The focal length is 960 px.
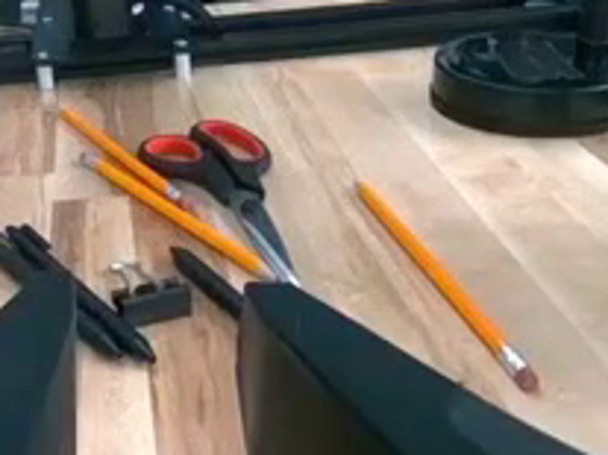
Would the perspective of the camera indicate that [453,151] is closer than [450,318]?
No

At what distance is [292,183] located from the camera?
0.551 meters

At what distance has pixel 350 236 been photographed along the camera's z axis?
0.499 metres

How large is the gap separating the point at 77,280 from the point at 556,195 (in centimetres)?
25.7

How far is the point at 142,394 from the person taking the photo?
0.380 m

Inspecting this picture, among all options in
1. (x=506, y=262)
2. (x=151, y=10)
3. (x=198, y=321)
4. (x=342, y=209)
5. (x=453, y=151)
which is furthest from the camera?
(x=151, y=10)

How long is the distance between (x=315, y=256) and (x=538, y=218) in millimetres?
117

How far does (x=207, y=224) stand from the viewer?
0.491 metres

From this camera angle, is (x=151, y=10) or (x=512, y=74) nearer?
(x=512, y=74)

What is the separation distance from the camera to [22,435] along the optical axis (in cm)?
6.6

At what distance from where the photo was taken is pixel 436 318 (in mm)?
434

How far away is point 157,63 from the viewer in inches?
28.67

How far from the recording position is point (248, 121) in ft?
2.070

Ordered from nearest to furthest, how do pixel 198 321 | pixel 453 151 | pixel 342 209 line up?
1. pixel 198 321
2. pixel 342 209
3. pixel 453 151

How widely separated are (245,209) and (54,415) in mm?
439

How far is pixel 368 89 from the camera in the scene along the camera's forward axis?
68.4 centimetres

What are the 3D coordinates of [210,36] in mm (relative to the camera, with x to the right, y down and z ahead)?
(-75, -152, 762)

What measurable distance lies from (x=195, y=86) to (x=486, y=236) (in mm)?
275

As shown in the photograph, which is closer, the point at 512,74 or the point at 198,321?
the point at 198,321

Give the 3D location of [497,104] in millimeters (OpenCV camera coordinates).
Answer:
(111, -75, 610)

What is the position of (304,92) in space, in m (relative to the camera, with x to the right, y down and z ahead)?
(-0.002, -0.094, 0.680)

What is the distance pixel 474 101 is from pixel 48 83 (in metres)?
0.297

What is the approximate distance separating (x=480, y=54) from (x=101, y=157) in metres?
0.256
